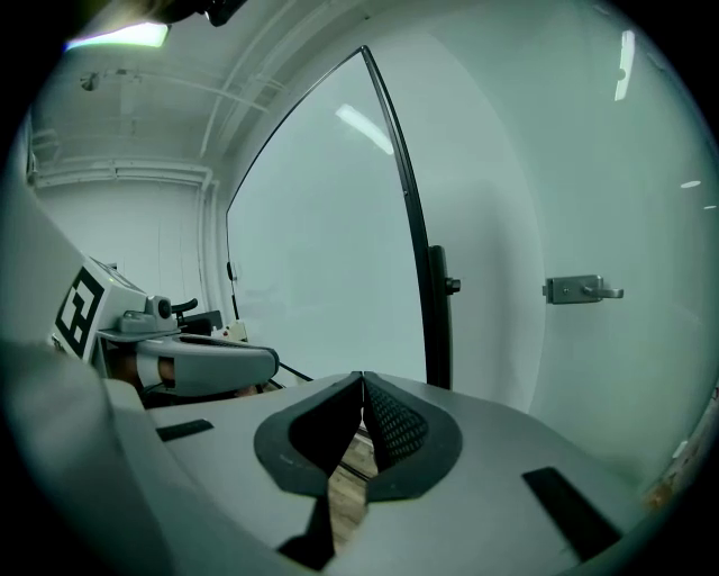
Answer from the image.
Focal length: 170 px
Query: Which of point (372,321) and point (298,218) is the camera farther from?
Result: point (298,218)
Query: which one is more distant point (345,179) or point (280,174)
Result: point (280,174)
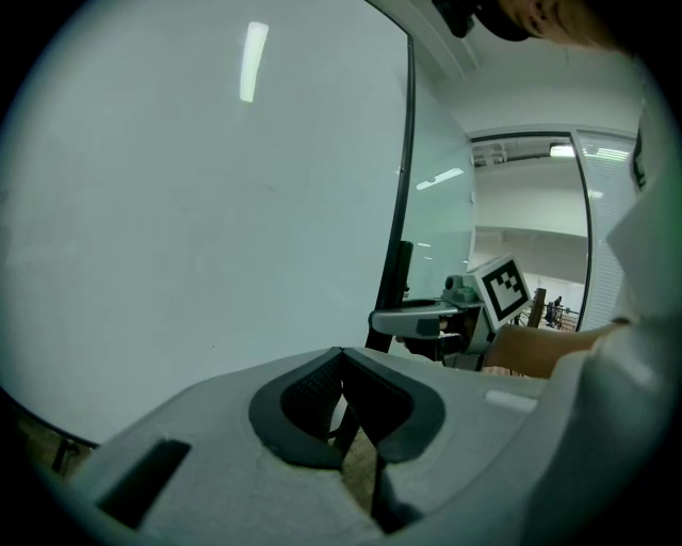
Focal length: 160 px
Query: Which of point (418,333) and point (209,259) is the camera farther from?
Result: point (418,333)
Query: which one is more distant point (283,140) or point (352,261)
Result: point (352,261)
